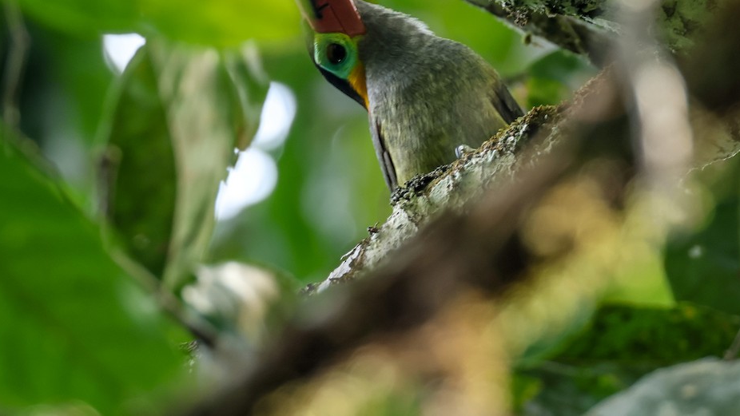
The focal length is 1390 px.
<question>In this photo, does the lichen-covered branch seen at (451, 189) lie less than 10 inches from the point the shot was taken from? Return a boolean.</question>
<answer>false</answer>
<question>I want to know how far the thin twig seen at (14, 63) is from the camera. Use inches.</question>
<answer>The thin twig seen at (14, 63) sits about 32.6 inches away.</answer>
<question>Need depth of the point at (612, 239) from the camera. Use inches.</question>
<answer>It's 19.3 inches away.</answer>
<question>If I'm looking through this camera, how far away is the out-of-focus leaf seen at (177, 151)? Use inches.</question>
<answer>34.1 inches from the camera.</answer>
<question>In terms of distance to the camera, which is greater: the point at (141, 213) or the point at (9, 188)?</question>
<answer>The point at (141, 213), I'd say.</answer>
